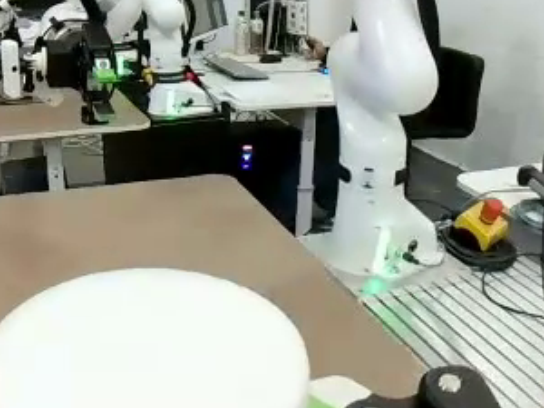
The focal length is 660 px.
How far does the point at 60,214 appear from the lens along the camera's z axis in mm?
989

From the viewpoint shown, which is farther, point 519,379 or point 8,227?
point 8,227

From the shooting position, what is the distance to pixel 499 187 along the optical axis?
4.583ft

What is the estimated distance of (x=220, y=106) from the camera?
7.017ft

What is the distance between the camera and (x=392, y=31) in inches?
37.12

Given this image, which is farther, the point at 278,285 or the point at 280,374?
the point at 278,285

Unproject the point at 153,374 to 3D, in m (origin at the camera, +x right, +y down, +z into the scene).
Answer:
(-0.019, 0.029, 0.106)

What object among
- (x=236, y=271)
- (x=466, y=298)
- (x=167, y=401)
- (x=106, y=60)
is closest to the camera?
(x=167, y=401)

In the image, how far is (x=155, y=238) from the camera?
92.6 centimetres

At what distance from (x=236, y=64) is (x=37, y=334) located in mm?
2669

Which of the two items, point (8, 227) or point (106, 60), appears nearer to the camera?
point (106, 60)

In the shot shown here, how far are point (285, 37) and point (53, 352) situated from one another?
5.11 metres

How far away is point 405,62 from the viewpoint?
37.01 inches

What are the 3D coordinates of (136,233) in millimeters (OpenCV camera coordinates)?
(-195, 43, 941)

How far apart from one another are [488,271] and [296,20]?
431.3 cm

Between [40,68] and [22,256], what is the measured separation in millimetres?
260

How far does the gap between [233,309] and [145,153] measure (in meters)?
2.74

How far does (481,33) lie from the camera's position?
3512 mm

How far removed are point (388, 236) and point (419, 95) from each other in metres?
0.25

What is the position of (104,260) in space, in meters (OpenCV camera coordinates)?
(-0.222, 0.077, 0.854)

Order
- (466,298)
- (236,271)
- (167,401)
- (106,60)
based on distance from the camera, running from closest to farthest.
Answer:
1. (167,401)
2. (106,60)
3. (236,271)
4. (466,298)

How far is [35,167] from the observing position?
8.421 ft

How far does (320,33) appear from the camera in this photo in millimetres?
5086
